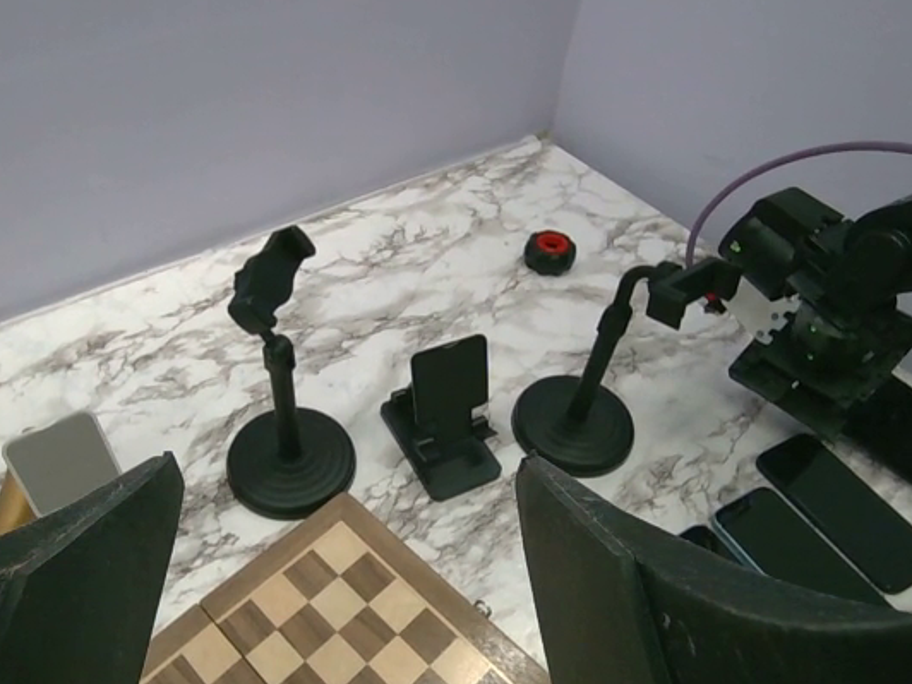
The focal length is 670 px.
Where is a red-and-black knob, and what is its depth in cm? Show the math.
Location: (549, 252)
Opposite edges: (525, 252), (575, 252)
Apparent span = 575 - 525 = 50 px
Actual span ≈ 5.6 cm
Distance from the camera = focal length · actual span / apparent span = 670 · 5.6 / 50 = 75.0 cm
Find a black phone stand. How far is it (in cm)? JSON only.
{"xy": [438, 432], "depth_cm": 56.7}
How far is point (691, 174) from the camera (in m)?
0.861
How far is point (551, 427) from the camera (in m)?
0.613
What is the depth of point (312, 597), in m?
0.490
